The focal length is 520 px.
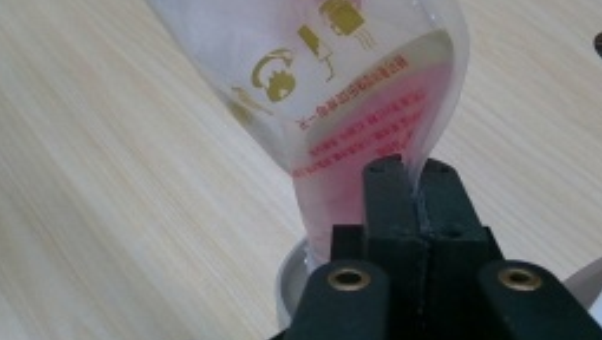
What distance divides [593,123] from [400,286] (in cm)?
36.4

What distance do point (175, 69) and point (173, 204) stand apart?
0.117m

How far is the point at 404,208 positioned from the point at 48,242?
0.293 metres

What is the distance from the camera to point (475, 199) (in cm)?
33.7

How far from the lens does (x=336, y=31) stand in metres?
0.120

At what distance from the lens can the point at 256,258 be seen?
0.317 m

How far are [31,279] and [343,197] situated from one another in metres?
0.234

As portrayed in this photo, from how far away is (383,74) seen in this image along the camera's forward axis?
11.9 centimetres

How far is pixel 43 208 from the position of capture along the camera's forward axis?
0.338 meters

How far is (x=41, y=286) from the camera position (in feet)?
1.018

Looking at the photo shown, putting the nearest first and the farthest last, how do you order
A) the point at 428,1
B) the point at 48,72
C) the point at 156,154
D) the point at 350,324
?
1. the point at 350,324
2. the point at 428,1
3. the point at 156,154
4. the point at 48,72

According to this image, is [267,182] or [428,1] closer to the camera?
[428,1]

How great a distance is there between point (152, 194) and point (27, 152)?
91 millimetres

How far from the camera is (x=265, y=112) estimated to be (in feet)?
0.516

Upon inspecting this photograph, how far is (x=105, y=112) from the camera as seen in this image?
0.379 m

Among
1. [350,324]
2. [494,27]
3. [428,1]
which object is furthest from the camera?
[494,27]

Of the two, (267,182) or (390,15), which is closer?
(390,15)

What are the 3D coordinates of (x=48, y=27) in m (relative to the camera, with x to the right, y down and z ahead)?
(-0.196, -0.112, 0.425)

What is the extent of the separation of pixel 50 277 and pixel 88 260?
21mm

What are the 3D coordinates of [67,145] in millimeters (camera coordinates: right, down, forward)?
(-155, -17, 363)

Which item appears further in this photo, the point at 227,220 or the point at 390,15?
the point at 227,220

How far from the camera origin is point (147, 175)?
1.147 feet

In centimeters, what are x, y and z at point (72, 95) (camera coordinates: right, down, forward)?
(-16.2, -5.3, 38.7)
